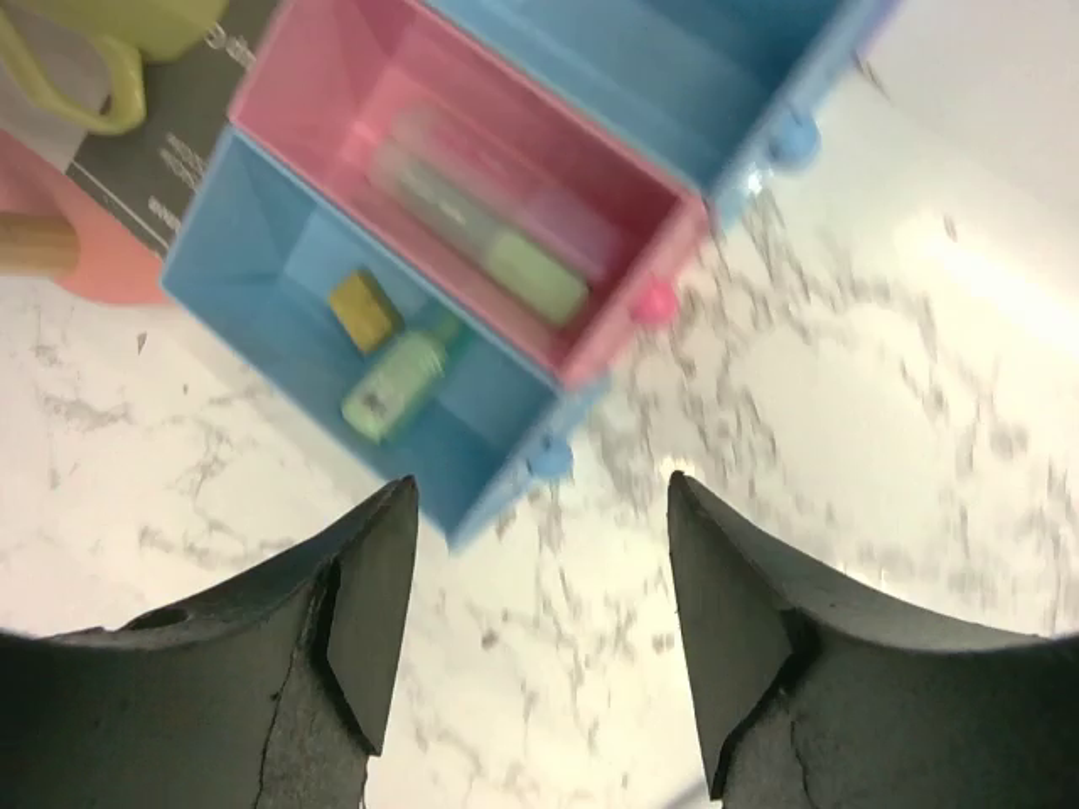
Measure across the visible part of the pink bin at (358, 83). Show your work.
Actual span ≈ 18.0 cm
Edge pixels: (267, 38), (669, 316)
Span in pixels = sqrt((669 - 267)^2 + (316 - 38)^2) = 489 px
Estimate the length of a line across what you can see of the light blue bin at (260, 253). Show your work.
Actual span ≈ 17.6 cm
Edge pixels: (182, 230), (550, 478)
Span in pixels = sqrt((550 - 182)^2 + (478 - 230)^2) = 444 px
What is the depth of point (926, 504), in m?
0.267
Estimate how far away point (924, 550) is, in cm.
26.9
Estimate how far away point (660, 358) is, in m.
0.288
